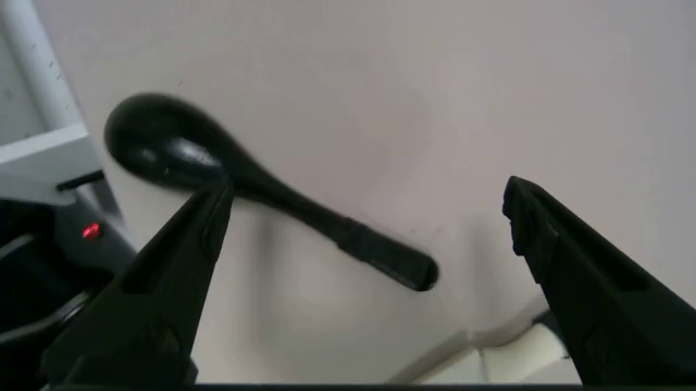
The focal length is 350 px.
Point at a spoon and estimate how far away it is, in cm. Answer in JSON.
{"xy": [173, 152], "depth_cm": 14.4}
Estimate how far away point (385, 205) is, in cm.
18.8
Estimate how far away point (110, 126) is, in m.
0.151
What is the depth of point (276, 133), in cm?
17.9
